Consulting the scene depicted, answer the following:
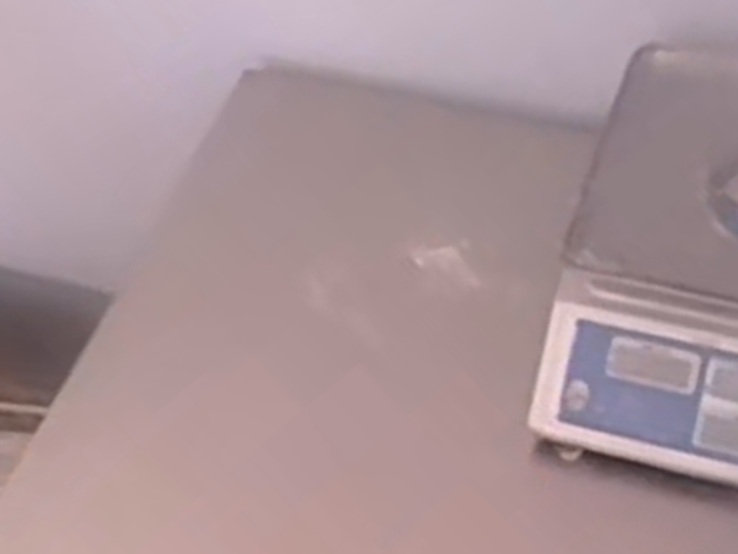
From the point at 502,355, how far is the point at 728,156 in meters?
0.230

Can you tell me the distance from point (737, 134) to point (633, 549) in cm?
31.7

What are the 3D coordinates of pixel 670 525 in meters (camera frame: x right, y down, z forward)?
(0.219, 0.180, 1.001)

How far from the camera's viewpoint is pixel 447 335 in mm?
1100

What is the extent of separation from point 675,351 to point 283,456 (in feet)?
1.047

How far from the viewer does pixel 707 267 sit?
97.4 cm

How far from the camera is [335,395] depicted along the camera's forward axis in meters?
1.100

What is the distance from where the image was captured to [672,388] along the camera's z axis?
3.179ft

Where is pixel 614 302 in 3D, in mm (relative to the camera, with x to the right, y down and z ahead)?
(174, 18, 982)

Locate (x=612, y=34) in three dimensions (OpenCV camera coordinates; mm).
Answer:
(215, -214, 1233)

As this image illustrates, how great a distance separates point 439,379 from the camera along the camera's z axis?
1088 mm

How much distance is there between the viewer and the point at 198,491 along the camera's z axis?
1.091 m

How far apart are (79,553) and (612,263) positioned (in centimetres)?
45.4

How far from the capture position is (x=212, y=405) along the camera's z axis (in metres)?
1.118

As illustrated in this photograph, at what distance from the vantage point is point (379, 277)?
113.6 cm

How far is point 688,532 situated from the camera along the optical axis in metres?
0.997

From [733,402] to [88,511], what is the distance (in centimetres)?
49.4

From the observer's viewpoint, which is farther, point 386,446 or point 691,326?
point 386,446

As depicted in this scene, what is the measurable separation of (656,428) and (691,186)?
0.584 ft

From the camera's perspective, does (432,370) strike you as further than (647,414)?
Yes
